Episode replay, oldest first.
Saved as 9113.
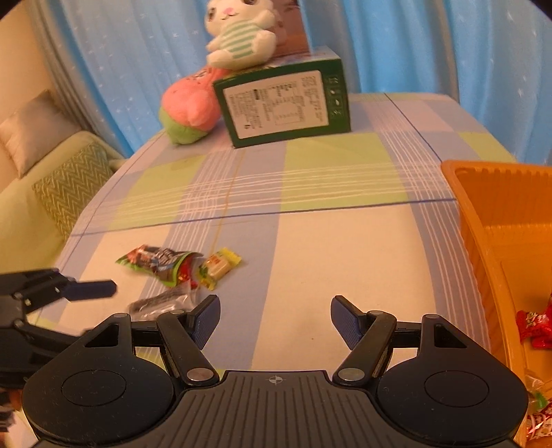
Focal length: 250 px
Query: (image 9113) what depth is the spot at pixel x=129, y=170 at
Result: 50.2 cm
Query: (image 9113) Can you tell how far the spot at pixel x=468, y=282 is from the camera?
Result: 17.6 cm
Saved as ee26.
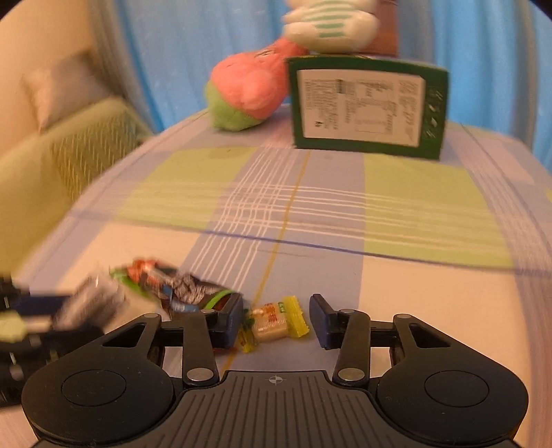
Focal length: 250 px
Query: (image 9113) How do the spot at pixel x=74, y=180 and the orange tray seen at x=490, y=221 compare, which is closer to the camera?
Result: The orange tray seen at x=490, y=221
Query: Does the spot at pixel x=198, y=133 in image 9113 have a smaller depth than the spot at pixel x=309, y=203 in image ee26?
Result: Nope
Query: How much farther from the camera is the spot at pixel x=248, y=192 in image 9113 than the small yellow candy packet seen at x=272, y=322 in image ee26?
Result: 17.3 cm
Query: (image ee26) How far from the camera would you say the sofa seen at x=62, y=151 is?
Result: 74.0 cm
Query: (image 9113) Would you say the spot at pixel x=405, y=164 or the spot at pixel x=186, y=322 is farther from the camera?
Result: The spot at pixel x=405, y=164
